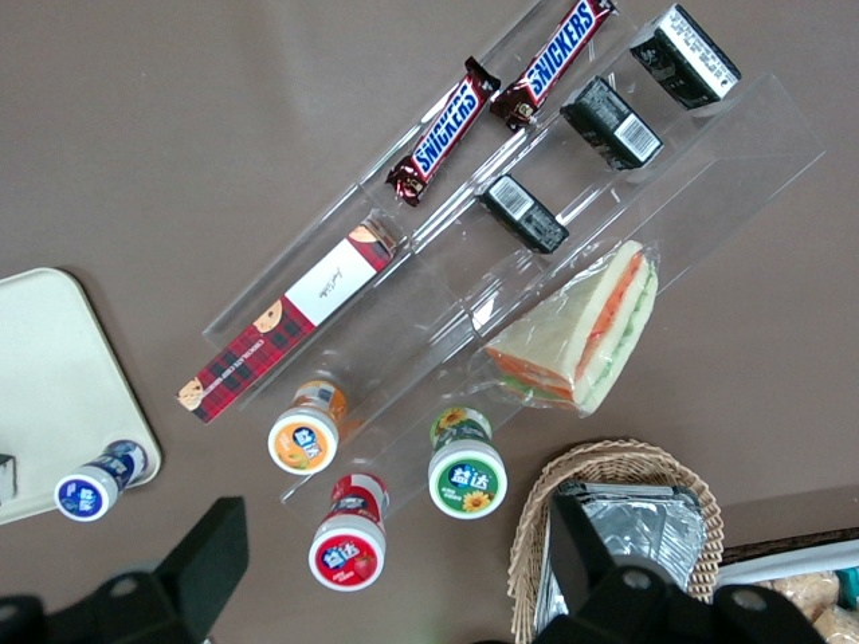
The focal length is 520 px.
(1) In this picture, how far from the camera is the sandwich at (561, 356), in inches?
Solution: 12.5 inches.
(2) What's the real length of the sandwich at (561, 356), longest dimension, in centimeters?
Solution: Probably 12.8 centimeters.
